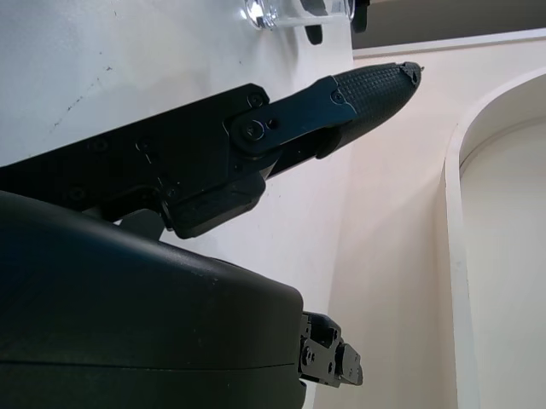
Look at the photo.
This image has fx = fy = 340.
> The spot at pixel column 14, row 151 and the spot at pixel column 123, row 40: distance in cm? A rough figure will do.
8 centimeters.
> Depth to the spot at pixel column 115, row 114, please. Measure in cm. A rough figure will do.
15 centimeters.
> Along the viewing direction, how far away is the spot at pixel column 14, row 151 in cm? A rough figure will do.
11 centimeters.
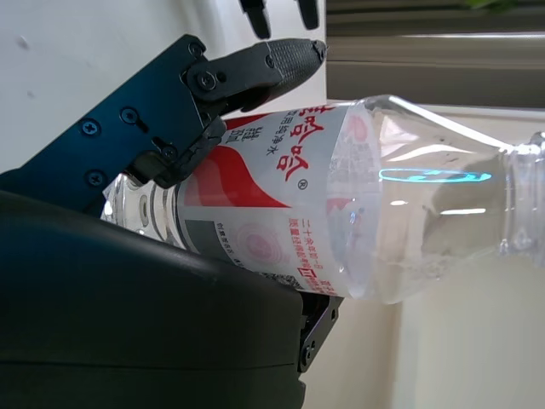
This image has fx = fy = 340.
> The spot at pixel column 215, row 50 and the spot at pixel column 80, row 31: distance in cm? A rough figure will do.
18 centimeters.
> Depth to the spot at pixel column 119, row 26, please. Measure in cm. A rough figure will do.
26 centimeters.
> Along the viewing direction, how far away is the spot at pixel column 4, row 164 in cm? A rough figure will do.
20 centimeters.
